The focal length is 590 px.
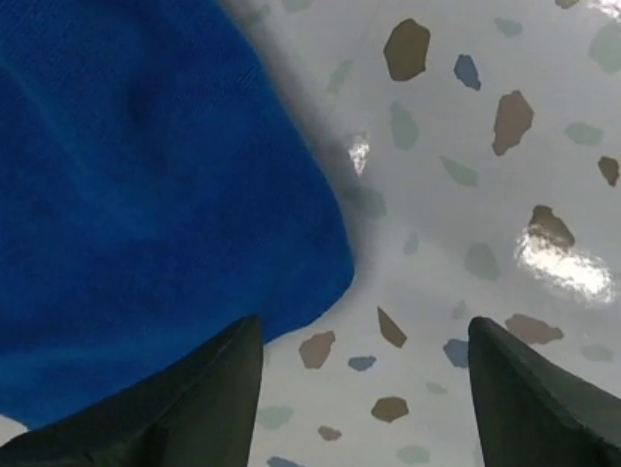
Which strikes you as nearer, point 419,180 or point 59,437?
point 59,437

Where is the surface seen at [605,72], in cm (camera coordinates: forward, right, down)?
(17.4, 9.0, -5.0)

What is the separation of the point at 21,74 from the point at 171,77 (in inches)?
1.85

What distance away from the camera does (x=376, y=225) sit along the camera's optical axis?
212 mm

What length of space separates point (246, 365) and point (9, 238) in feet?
0.468

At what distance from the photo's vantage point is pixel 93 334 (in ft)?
0.750

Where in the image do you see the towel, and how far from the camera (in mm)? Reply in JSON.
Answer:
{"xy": [261, 252], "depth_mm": 206}

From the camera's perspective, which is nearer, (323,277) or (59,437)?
(59,437)

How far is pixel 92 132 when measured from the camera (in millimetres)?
204

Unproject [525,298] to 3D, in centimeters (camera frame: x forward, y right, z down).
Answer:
(20.6, 7.8, 2.4)

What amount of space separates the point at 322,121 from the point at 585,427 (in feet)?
0.488

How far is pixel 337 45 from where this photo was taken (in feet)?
0.638

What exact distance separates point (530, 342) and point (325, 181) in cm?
9.7

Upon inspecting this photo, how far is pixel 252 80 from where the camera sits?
0.190m

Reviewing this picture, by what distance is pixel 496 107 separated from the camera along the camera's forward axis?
0.613ft

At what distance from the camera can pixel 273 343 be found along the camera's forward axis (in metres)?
0.243

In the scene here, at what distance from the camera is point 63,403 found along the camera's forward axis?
251mm

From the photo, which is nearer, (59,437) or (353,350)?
(59,437)
